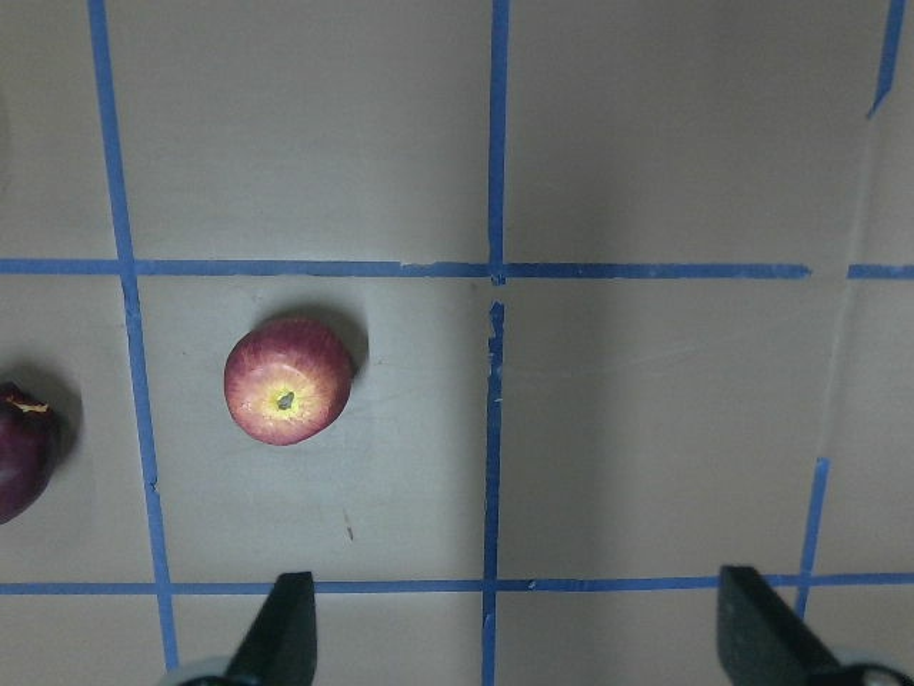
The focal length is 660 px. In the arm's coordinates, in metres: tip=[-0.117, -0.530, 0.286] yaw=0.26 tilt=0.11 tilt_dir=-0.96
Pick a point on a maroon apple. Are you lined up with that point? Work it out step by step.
Maroon apple: pixel (30, 425)
Spot straight below the gripper: (465, 338)
Offset right in the picture ≈ -0.273 m
Offset up in the picture ≈ -0.039 m
Picture right, in the arm's axes = (cos(yaw), sin(yaw)) = (cos(0.26), sin(0.26)) = (0.966, 0.257)
Picture up, in the arm's axes = (-sin(yaw), cos(yaw)) = (-0.257, 0.966)
Move = offset right × picture right + offset up × picture up = -0.273 × (0.966, 0.257) + (-0.039) × (-0.257, 0.966) = (-0.254, -0.108) m
New position = tip + move = (-0.117, -0.530) + (-0.254, -0.108) = (-0.371, -0.638) m
Distance to move = √((-0.254)² + (-0.108)²) = 0.276 m
Lined up (within 0.02 m)? 0.276 ≥ 0.02, so no
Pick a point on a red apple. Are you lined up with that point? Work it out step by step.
Red apple: pixel (287, 379)
Spot straight below the gripper: (465, 338)
Offset right in the picture ≈ -0.106 m
Offset up in the picture ≈ -0.008 m
Picture right, in the arm's axes = (cos(yaw), sin(yaw)) = (cos(0.26), sin(0.26)) = (0.966, 0.257)
Picture up, in the arm's axes = (-sin(yaw), cos(yaw)) = (-0.257, 0.966)
Move = offset right × picture right + offset up × picture up = -0.106 × (0.966, 0.257) + (-0.008) × (-0.257, 0.966) = (-0.100, -0.035) m
New position = tip + move = (-0.117, -0.530) + (-0.100, -0.035) = (-0.217, -0.565) m
Distance to move = √((-0.100)² + (-0.035)²) = 0.106 m
Lined up (within 0.02 m)? 0.106 ≥ 0.02, so no
